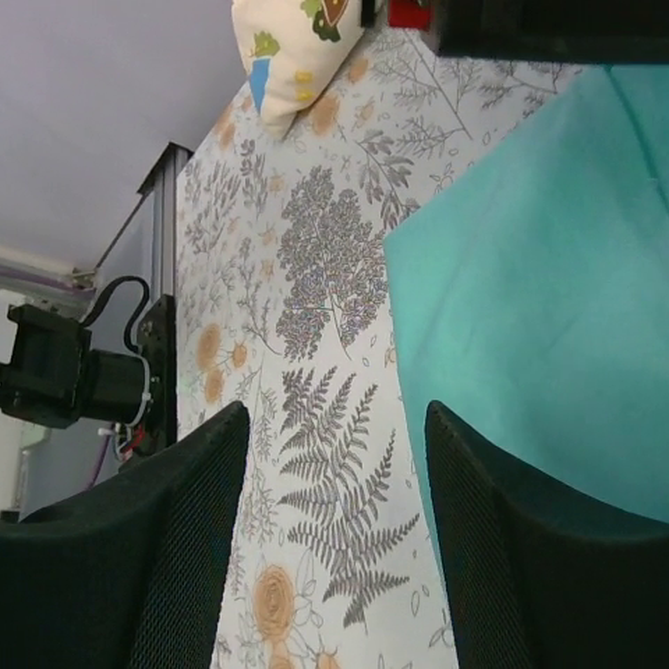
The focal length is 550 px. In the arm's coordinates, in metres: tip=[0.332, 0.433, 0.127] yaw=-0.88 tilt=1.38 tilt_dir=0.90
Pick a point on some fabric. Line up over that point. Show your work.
Fabric: at (588, 291)
Going straight down, the gripper lands at: (532, 463)
Error right in the picture ≈ 0.038 m
Error up in the picture ≈ 0.057 m
Picture right, in the arm's axes = (cos(yaw), sin(yaw)) = (cos(-0.88), sin(-0.88)) = (0.637, -0.771)
Picture up, in the arm's axes = (-sin(yaw), cos(yaw)) = (0.771, 0.637)
Move = error right * picture right + error up * picture up = 0.038 * (0.637, -0.771) + 0.057 * (0.771, 0.637) = (0.068, 0.007) m
Goal = tip + move = (0.332, 0.433) + (0.068, 0.007) = (0.400, 0.440) m
Length of the move = sqrt(0.068^2 + 0.007^2) = 0.068 m
Already lined up (within 0.02 m)? 0.068 >= 0.02, so no
